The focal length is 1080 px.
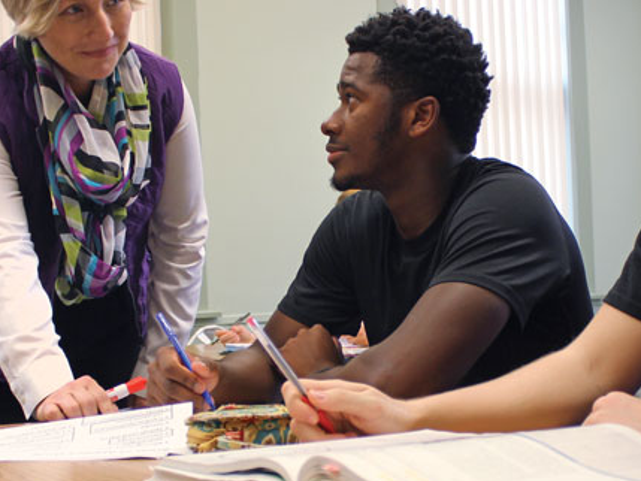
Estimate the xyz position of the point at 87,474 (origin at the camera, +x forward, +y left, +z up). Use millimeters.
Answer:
(961, 208, -209)

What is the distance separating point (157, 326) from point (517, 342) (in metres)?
0.67

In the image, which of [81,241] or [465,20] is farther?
[465,20]

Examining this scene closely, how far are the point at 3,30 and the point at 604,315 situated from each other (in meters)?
3.61

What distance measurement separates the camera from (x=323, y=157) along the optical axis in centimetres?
493

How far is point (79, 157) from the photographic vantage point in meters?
1.68

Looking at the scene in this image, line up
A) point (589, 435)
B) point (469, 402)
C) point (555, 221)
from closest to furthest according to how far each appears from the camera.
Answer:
point (589, 435), point (469, 402), point (555, 221)

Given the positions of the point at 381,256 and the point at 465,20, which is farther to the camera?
the point at 465,20

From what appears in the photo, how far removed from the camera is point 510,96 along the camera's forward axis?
19.1ft

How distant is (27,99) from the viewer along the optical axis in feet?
5.58

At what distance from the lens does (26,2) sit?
5.51 feet

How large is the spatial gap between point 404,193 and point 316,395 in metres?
0.77

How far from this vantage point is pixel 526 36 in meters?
5.91

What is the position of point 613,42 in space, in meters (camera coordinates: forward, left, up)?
(6.25, -1.67, 1.12)

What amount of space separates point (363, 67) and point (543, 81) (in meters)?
4.27

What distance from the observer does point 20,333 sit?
4.95 feet

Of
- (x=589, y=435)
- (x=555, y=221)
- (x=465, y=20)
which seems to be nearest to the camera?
(x=589, y=435)

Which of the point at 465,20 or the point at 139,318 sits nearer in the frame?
the point at 139,318

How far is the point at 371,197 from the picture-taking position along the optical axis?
1923mm

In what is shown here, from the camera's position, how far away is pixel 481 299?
1497 mm

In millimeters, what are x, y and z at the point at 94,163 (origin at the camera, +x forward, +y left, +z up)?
(1681, 345, 116)

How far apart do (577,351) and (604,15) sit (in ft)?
17.7

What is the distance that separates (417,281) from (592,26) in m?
4.78
